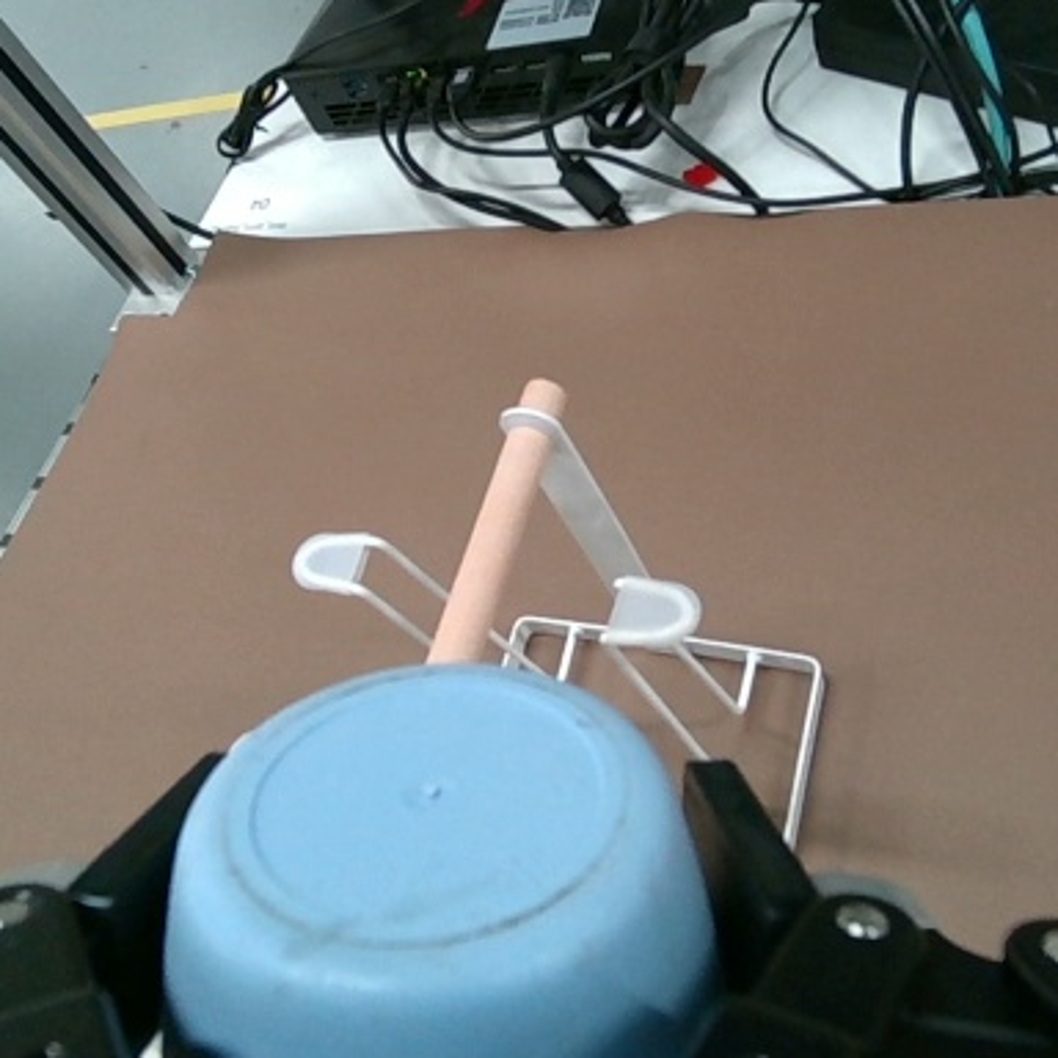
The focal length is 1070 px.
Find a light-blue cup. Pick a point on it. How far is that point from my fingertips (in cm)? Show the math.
Where the fingertips would meet: pixel (470, 837), depth: about 16.4 cm
Light-blue cup: pixel (439, 874), depth: about 11.6 cm
Ahead = object depth - fingertip depth = 11.6 - 16.4 = -4.8 cm
Right of the fingertips: about 0.0 cm
Down from the fingertips: about -1.4 cm
Total distance = sqrt(ahead^2 + right^2 + down^2) = sqrt((-4.8)^2 + 0.0^2 + (-1.4)^2) = 5.0 cm
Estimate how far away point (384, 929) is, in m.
0.11
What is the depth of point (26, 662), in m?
0.56
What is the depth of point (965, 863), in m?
0.36
